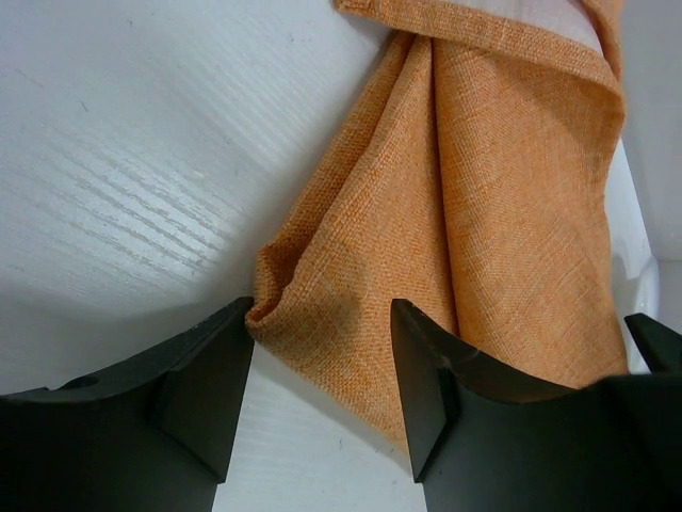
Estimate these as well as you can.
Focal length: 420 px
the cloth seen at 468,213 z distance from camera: 18.4 centimetres.
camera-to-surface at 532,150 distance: 21.7 centimetres.
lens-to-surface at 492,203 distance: 19.0 centimetres.
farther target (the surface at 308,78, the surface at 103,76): The surface at 308,78.
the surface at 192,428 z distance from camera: 8.7 centimetres.
